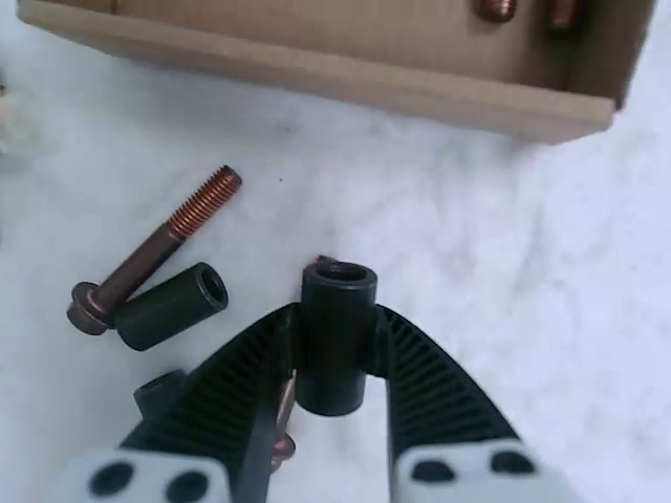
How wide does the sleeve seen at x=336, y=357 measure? ~0.7 in
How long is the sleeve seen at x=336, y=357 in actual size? ~1.6 in
